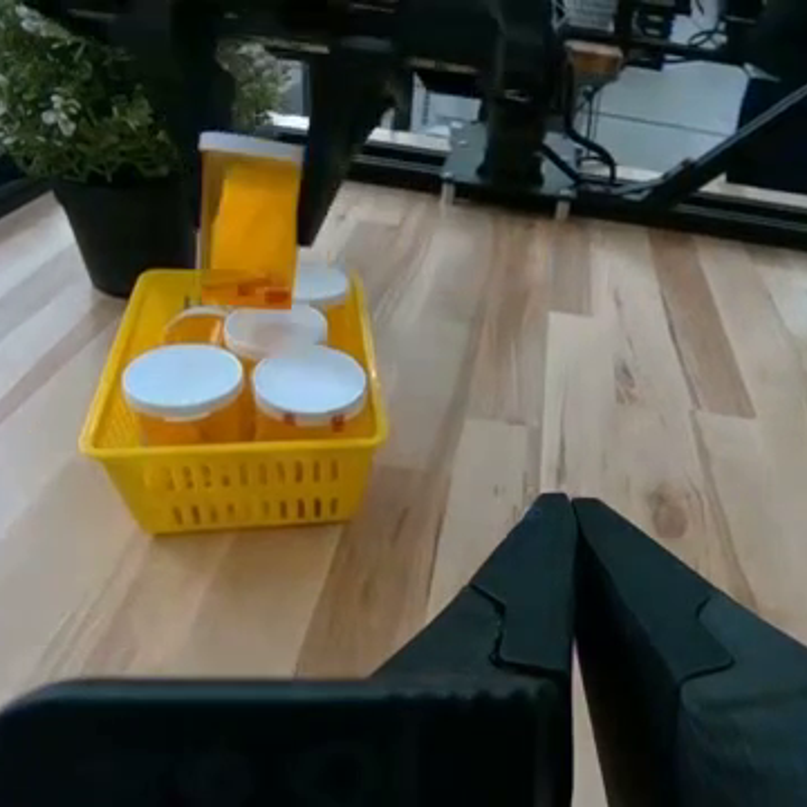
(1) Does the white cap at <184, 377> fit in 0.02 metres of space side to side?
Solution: No
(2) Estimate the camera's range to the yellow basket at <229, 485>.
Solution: ~0.291 metres
